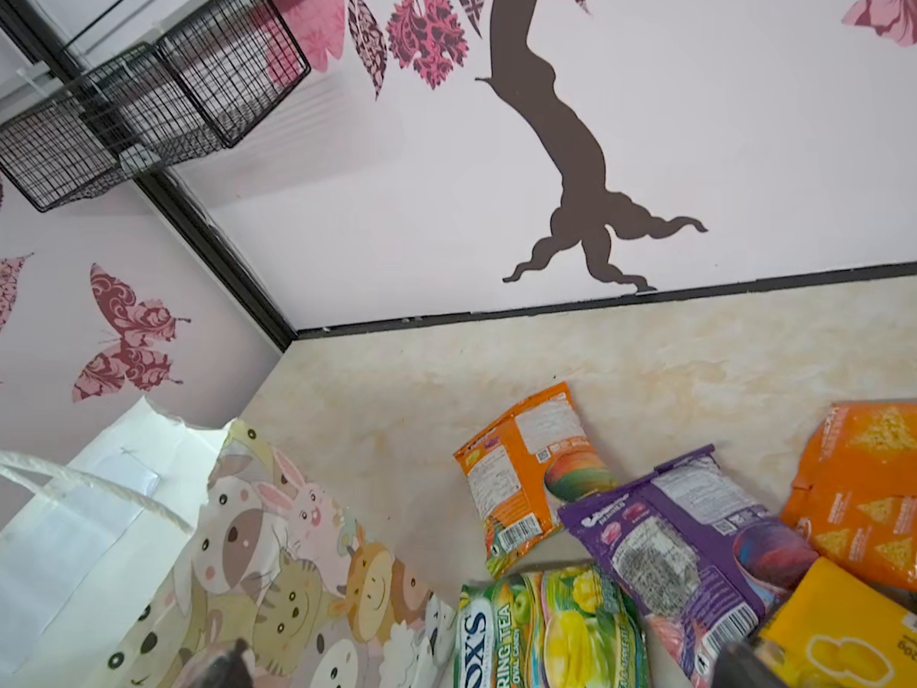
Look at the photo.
Question: If a hook dragged the purple packet at (x=692, y=545) horizontally until it reached the nearer side edge of the picture, would it move right or left?
Answer: right

Question: Name the side of the green packet at (x=549, y=657) where the purple packet at (x=692, y=545) is, left or right.
Answer: right

Question: Suppose the bag at (x=282, y=580) and a cup placed at the exact middle of the image trade positions. Which way does the cup travel, right or left?
Answer: left

